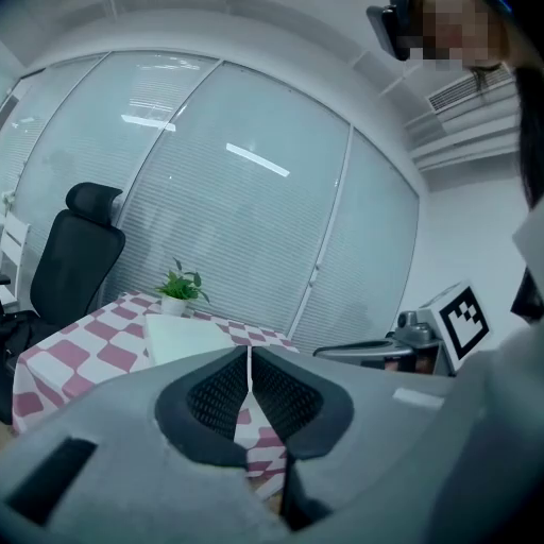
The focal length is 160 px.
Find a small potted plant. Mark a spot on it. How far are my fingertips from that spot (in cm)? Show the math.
Where the fingertips would meet: at (260, 343), depth ~ 11.0 cm
Small potted plant: at (183, 286), depth ~ 57.4 cm
Ahead = object depth - fingertip depth = 57.4 - 11.0 = 46.4 cm
Right of the fingertips ~ -25.6 cm
Down from the fingertips ~ 1.0 cm
Distance = sqrt(ahead**2 + right**2 + down**2) = sqrt(46.4**2 + (-25.6)**2 + 1.0**2) = 53.0 cm
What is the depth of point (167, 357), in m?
0.283
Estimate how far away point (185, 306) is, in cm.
59.0
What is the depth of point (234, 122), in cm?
72.6
